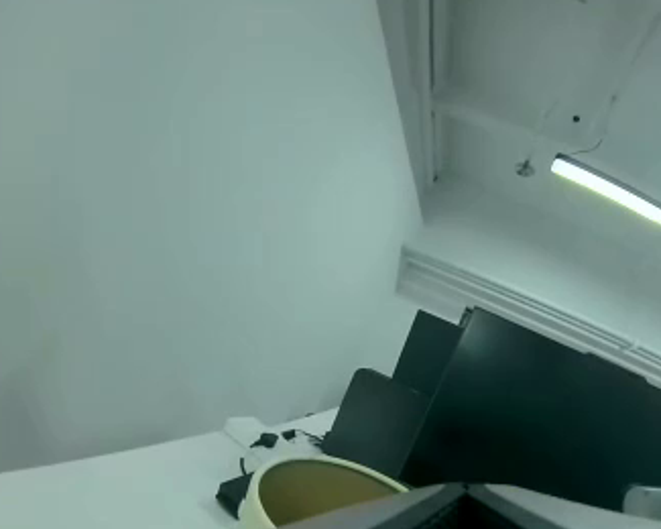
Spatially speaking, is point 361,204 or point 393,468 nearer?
point 393,468

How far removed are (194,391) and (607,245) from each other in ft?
13.133

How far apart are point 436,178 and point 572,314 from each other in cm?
235.5

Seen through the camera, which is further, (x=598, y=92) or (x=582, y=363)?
(x=598, y=92)

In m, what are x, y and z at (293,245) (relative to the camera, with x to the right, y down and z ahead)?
(-0.194, -0.102, 1.741)

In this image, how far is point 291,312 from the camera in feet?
6.272

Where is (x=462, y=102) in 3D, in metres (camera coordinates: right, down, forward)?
(1.115, -1.599, 2.678)

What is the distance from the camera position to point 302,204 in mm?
1690

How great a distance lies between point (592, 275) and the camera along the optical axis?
99.15 inches

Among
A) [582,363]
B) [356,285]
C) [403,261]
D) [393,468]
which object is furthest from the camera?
[403,261]

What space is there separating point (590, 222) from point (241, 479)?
3.810 m

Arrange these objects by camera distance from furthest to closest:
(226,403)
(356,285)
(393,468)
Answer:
(356,285), (226,403), (393,468)

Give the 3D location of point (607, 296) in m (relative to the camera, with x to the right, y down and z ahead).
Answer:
(2.873, 0.211, 2.363)

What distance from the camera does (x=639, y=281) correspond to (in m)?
2.258

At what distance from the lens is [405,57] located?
2248mm

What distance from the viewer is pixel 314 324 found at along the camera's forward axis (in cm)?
217.8

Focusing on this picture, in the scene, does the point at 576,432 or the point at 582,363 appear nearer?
the point at 576,432

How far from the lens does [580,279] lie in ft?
8.396

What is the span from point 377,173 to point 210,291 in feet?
4.637

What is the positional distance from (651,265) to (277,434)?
4.090 m

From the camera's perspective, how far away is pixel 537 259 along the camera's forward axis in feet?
9.320

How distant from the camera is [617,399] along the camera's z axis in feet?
0.972

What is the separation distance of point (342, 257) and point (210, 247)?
3.587 feet
